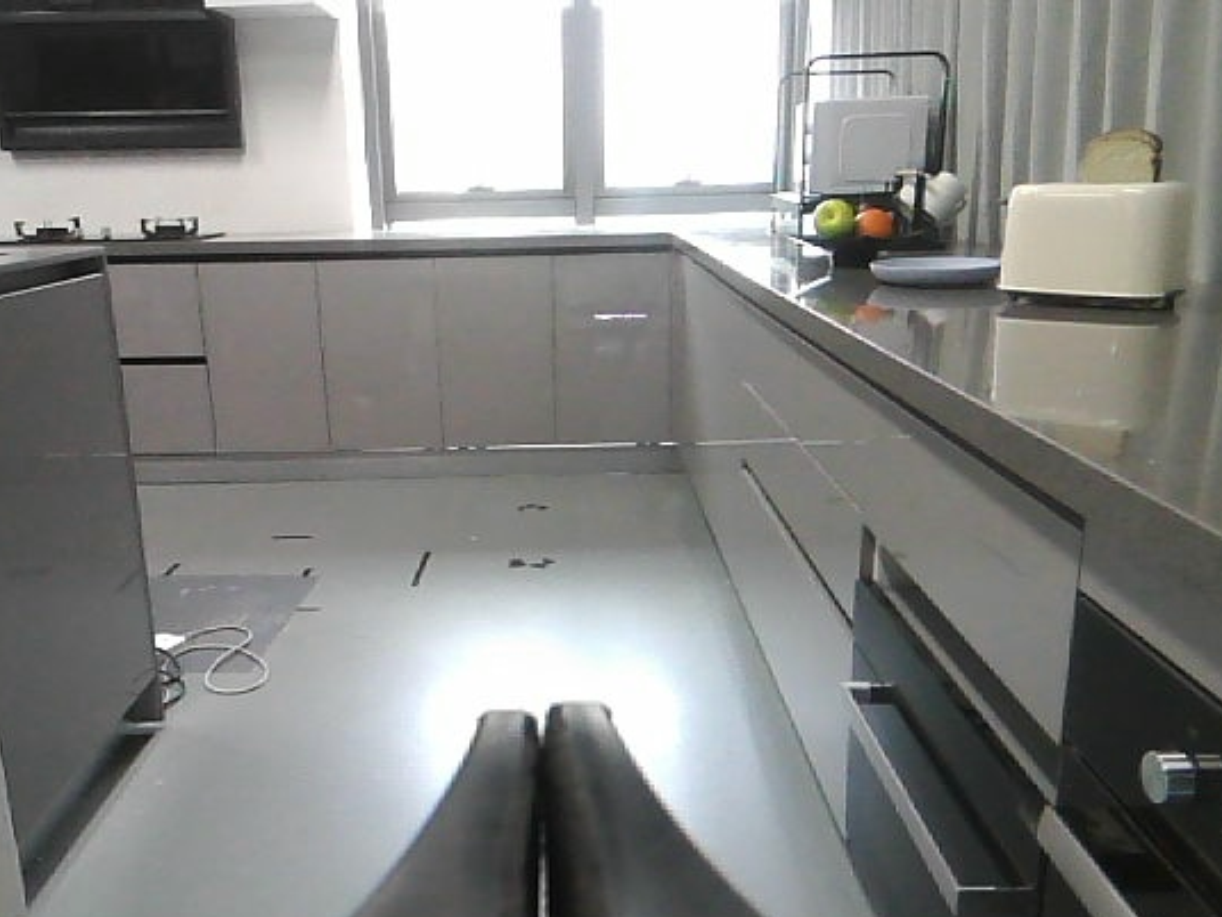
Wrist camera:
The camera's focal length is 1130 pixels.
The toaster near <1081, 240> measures 15 cm across.
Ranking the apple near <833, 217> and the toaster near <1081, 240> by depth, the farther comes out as the apple.
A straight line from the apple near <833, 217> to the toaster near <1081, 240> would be 77 cm long.
